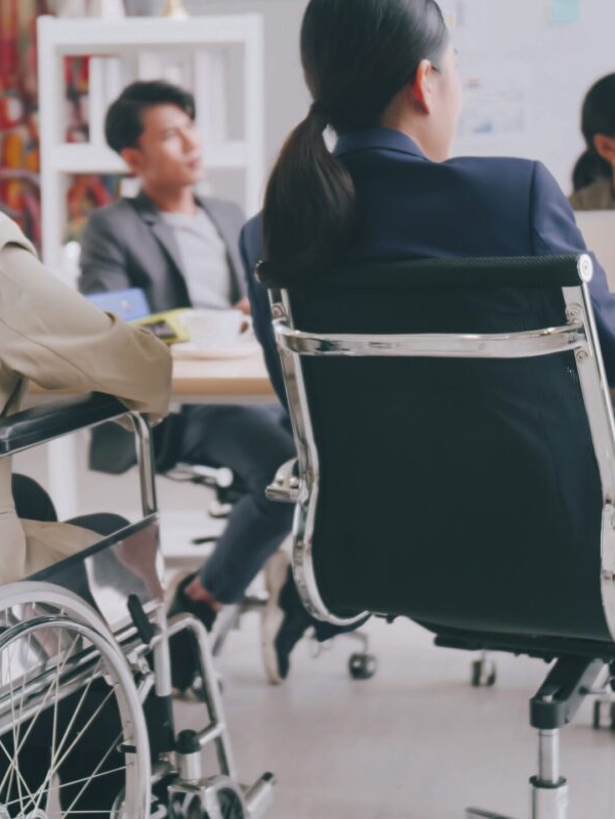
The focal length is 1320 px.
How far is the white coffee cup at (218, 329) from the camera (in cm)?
207.8
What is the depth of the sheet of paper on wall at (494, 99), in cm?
389.5
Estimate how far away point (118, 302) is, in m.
2.312
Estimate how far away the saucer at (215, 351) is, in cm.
206.6
